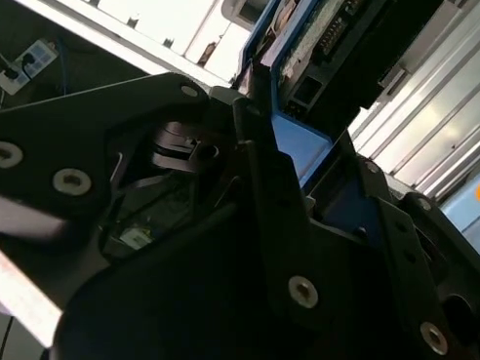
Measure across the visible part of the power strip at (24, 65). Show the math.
Physical size ≈ 7.5 cm
Opposite edges: (17, 57), (33, 76)
Apparent size = sqrt((33 - 17)^2 + (76 - 57)^2) = 25 px
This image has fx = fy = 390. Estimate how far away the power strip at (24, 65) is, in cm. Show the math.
Distance = focal length * physical size / apparent size = 390 * 7.5 / 25 = 117.0 cm
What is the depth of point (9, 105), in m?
1.324
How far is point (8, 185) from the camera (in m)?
0.064
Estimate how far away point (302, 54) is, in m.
0.138
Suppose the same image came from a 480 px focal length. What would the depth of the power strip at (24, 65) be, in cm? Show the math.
Distance = focal length * physical size / apparent size = 480 * 7.5 / 25 = 144.0 cm
